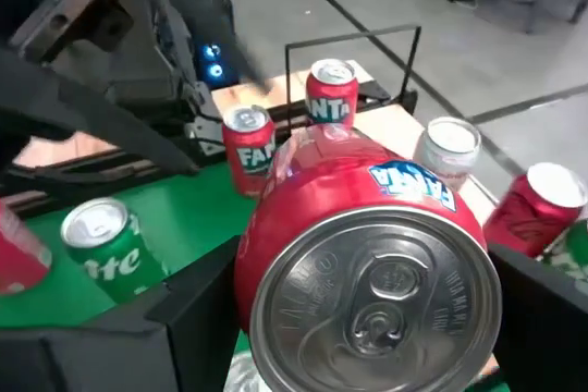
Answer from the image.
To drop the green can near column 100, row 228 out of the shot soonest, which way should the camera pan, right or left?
Right.

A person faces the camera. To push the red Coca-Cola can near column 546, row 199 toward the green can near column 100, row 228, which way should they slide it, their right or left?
Right.

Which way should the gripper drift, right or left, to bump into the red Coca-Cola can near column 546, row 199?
Right.

